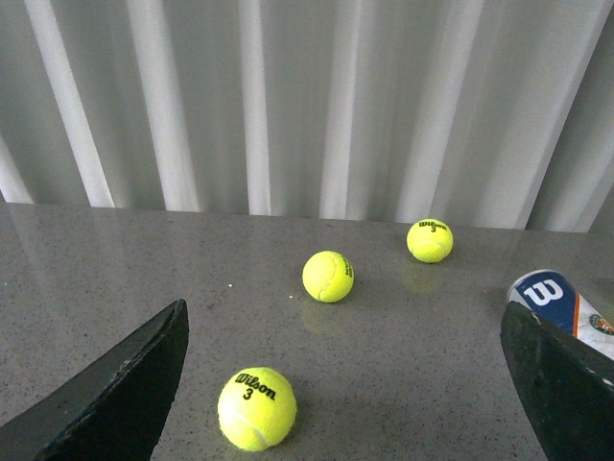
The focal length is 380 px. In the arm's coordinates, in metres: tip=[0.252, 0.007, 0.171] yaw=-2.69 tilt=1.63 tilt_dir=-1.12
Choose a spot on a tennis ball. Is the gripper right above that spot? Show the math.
Tennis ball: at (256, 403)
Spot straight below the gripper: below the image
Offset right in the image: about -0.043 m
Offset up in the image: about 0.138 m
Image right, in the arm's axes = (cos(yaw), sin(yaw)) = (cos(-2.69), sin(-2.69)) = (-0.900, -0.436)
Image up, in the arm's axes = (-sin(yaw), cos(yaw)) = (0.436, -0.900)
Move = offset right * image right + offset up * image up = -0.043 * (-0.900, -0.436) + 0.138 * (0.436, -0.900) = (0.099, -0.105) m
New position = tip + move = (0.252, 0.007) + (0.099, -0.105) = (0.351, -0.098) m
Distance to move = sqrt(0.099^2 + (-0.105)^2) = 0.144 m
Lined up (within 0.02 m)? 0.144 >= 0.02, so no
